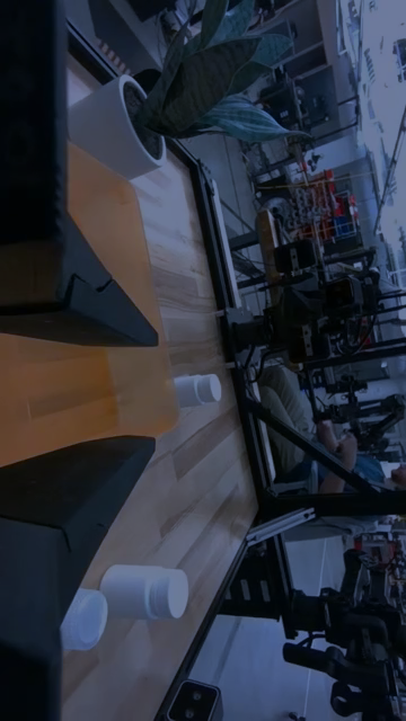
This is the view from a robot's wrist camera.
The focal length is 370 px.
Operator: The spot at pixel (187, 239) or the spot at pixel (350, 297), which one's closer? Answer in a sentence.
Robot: It's the spot at pixel (350, 297).
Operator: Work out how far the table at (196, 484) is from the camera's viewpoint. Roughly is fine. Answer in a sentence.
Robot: I'd estimate 54 centimetres.
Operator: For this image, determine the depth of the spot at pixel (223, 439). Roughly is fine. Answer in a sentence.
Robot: The camera is 67 centimetres from the spot at pixel (223, 439).
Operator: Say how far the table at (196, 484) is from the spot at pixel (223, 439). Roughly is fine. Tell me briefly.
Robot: Around 15 centimetres, point to point.
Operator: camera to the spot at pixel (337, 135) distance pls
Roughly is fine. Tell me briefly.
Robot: About 436 centimetres from the camera.
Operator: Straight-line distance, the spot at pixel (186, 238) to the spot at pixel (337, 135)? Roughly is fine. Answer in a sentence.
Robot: It comes to 475 centimetres.
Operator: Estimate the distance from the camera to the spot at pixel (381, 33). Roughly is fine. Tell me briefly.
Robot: Roughly 394 centimetres from the viewpoint.
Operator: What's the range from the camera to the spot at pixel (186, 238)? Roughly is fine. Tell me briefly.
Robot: Close to 69 centimetres.
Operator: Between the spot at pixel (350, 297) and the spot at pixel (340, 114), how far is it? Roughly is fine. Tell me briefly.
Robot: About 500 centimetres, straight-line.
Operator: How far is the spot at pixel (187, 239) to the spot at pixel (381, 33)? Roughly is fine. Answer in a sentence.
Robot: They're about 508 centimetres apart.
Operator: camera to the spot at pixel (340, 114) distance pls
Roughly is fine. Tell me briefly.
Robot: Around 435 centimetres.
